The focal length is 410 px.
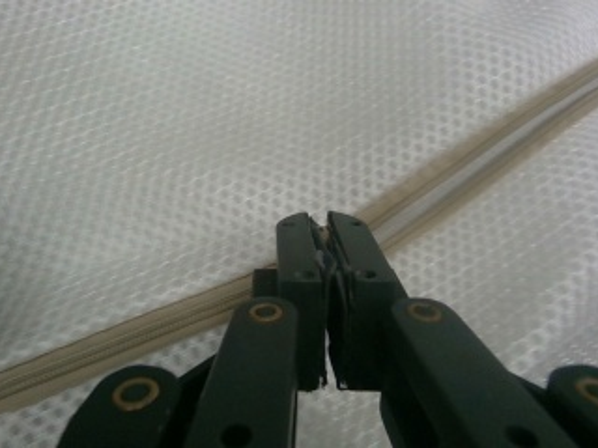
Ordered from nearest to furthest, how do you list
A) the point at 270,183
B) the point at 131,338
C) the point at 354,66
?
the point at 131,338 → the point at 270,183 → the point at 354,66

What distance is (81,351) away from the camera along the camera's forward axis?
0.288 ft

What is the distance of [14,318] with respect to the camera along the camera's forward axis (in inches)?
3.50

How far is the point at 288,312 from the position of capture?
0.227 feet

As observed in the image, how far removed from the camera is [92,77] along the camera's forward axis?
0.432ft

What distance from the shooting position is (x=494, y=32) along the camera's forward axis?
162mm

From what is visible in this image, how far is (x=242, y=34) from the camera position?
0.505ft

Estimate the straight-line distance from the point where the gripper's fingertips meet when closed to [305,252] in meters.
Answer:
0.027

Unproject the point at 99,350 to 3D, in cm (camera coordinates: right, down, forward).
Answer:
(-4.5, 2.8, 8.9)

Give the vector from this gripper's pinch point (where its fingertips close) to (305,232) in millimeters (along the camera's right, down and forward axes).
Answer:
(-3, -4, -18)

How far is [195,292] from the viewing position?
0.317 ft

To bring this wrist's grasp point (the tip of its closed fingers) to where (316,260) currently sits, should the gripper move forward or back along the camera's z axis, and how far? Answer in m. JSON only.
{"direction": "back", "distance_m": 0.028}

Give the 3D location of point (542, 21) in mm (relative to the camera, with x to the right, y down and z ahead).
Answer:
(100, -83, 169)

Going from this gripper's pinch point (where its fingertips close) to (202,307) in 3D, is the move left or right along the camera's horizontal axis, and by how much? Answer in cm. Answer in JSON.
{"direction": "left", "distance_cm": 2.7}

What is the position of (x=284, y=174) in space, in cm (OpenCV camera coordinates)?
(-0.5, -1.5, 12.6)

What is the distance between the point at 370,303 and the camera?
0.074 metres

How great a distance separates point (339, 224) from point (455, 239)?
0.137 feet

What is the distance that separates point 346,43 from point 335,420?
13.3 cm

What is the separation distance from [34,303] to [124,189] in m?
0.037

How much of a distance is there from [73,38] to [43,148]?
0.043 meters

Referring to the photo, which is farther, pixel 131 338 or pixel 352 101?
pixel 352 101

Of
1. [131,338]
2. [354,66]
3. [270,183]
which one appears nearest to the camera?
[131,338]

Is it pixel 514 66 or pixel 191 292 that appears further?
pixel 514 66

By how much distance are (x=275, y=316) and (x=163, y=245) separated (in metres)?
0.048

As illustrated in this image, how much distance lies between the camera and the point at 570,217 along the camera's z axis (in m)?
0.121
